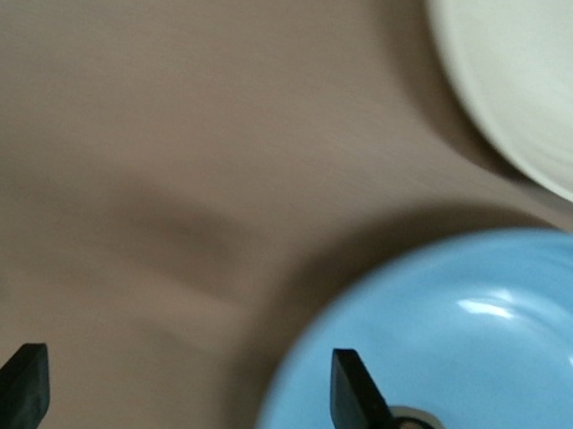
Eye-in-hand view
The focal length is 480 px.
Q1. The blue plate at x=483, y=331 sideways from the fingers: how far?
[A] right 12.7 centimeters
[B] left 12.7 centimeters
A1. A

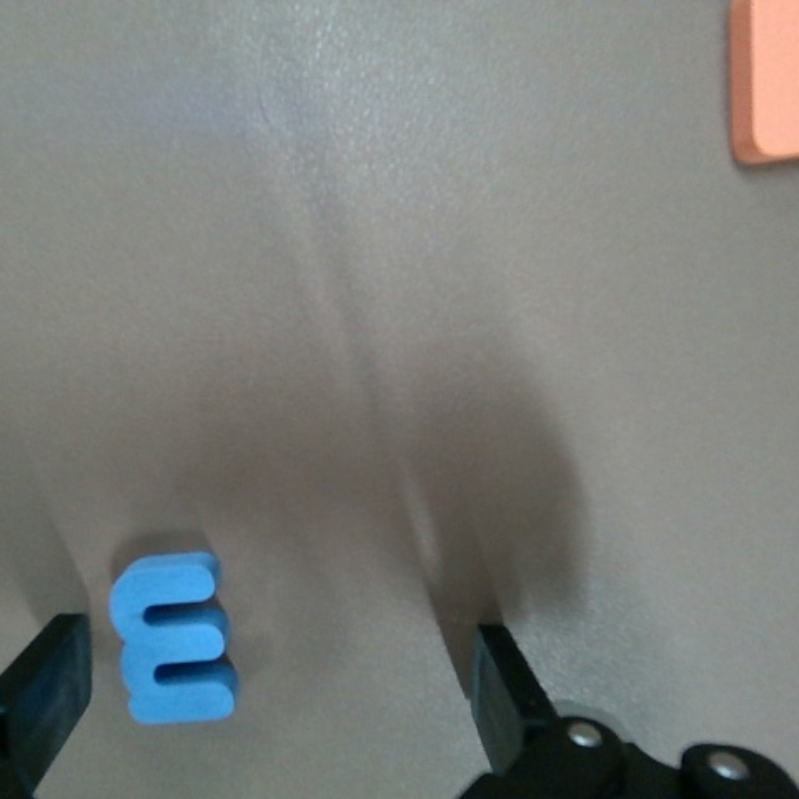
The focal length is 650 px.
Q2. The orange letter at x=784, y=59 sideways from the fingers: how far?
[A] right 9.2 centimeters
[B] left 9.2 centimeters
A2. A

